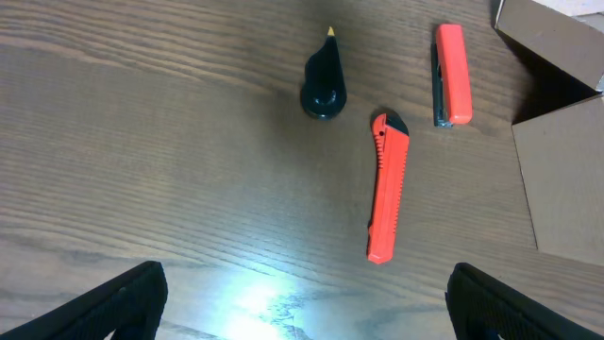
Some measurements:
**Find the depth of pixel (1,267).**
298 millimetres or so.

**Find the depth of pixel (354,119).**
322 millimetres or so.

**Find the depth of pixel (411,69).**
329 millimetres or so.

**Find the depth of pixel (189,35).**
323 millimetres or so.

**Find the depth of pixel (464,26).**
335 millimetres or so.

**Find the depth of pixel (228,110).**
318 millimetres or so.

